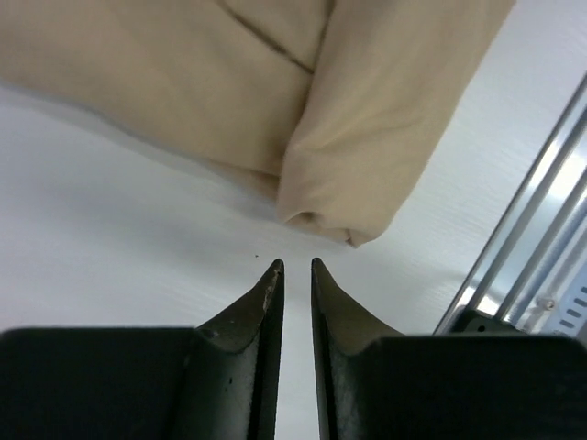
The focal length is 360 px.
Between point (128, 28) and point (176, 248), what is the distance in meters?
0.129

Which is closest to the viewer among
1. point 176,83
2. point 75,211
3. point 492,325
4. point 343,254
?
point 176,83

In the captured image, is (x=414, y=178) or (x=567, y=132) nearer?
(x=414, y=178)

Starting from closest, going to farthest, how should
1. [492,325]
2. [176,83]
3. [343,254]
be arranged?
[176,83] → [343,254] → [492,325]

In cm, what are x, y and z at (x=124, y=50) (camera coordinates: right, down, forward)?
(-9.2, -9.0, 18.8)

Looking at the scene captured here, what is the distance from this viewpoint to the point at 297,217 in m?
0.208

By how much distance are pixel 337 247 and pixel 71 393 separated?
229 millimetres

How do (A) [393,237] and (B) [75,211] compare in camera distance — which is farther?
(A) [393,237]

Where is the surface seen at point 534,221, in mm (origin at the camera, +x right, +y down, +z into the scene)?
(184, 0, 278)

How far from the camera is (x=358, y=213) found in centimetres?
20.5

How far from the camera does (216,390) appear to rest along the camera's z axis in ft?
0.155

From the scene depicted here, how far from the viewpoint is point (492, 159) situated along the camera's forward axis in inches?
10.18

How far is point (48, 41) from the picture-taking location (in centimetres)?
18.3

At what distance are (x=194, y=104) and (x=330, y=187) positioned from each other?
90mm

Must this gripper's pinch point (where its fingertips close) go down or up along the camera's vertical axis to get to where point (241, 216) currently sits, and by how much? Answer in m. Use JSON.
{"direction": "up", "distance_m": 0.022}

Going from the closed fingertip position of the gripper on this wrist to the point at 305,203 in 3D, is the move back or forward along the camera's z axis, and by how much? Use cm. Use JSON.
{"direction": "forward", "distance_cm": 3.8}

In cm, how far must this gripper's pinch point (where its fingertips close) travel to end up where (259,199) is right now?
9.7

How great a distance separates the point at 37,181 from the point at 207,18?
5.41 inches

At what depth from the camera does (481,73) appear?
0.240 metres

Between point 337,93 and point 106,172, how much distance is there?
0.473 ft

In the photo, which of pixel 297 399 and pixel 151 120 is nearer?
pixel 151 120

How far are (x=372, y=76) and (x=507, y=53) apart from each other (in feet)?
0.382

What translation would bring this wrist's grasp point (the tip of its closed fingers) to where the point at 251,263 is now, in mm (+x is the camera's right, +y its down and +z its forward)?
(-31, 10, 99)

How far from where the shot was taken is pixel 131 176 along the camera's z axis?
0.219m

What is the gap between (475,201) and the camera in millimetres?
266

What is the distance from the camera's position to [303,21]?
20.3 cm

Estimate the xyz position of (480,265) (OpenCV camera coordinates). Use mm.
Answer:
(143, 35, 282)
